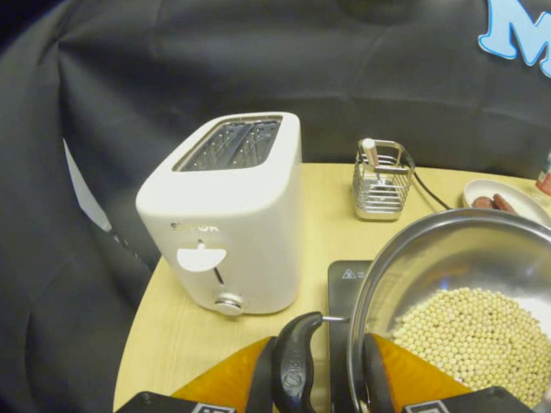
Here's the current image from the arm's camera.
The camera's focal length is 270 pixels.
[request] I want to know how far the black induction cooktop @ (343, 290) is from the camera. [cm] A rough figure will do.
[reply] 25cm
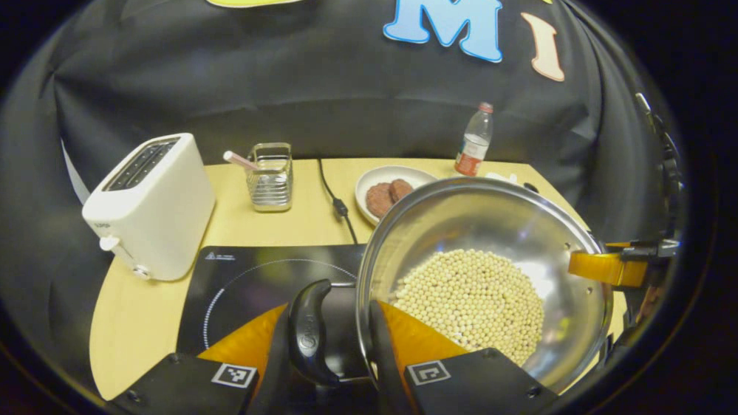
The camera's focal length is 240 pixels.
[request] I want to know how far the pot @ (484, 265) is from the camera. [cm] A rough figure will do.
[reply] 25cm
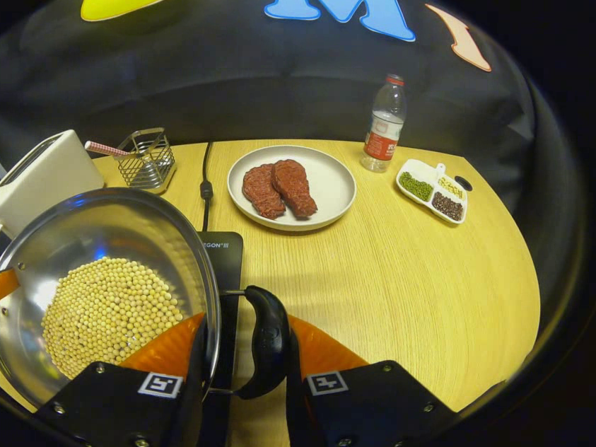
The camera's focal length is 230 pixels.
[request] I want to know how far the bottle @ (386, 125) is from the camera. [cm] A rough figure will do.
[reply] 36cm
